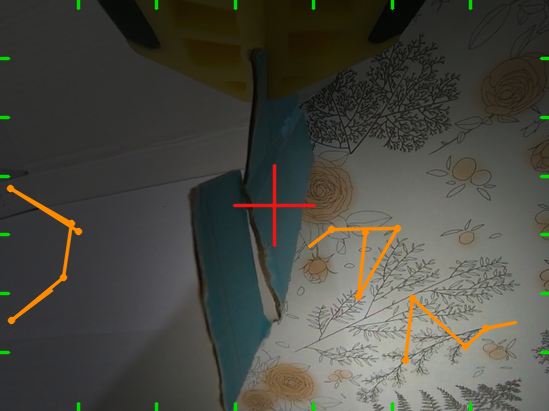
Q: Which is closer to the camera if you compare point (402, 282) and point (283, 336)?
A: point (402, 282)
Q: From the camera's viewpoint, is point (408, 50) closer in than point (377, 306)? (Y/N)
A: Y
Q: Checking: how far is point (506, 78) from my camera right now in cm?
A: 15.4
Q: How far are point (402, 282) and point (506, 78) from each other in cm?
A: 12.5
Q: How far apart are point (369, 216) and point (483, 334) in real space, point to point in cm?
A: 11.5
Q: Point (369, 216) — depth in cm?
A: 19.7
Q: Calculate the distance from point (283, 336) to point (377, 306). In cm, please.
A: 7.5
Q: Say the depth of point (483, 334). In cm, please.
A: 21.7
